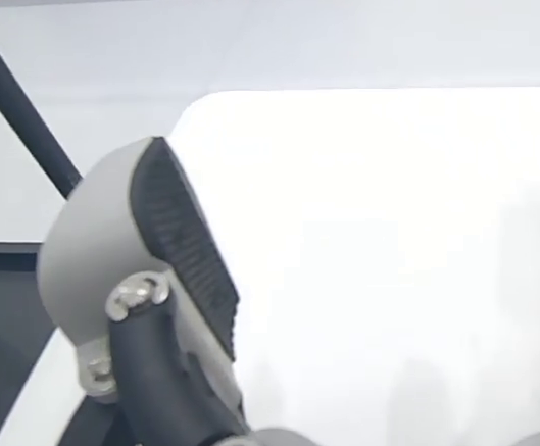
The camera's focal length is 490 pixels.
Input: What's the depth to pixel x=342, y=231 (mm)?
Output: Around 323 millimeters
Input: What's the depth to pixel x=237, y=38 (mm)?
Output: Around 1758 millimeters
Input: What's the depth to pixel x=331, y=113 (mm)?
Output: Around 399 millimeters
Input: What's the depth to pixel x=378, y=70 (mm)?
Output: Around 1459 millimeters
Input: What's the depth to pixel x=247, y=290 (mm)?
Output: Around 314 millimeters
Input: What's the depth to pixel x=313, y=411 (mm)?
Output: Around 258 millimeters
